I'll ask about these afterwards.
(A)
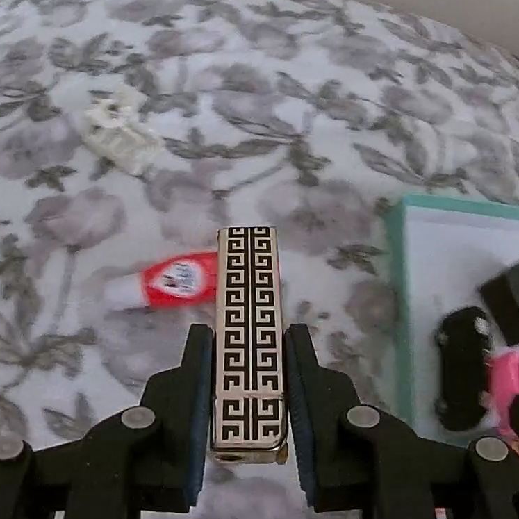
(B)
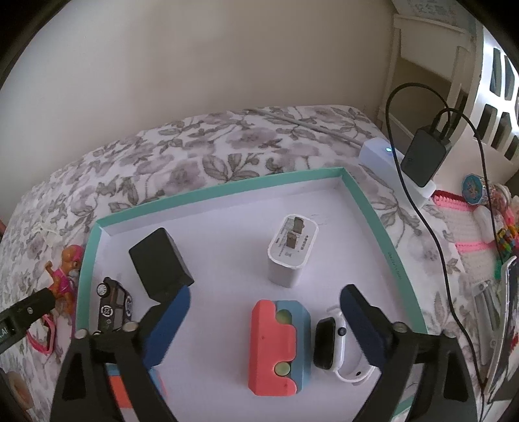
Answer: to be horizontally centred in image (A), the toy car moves left.
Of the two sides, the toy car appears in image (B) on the left.
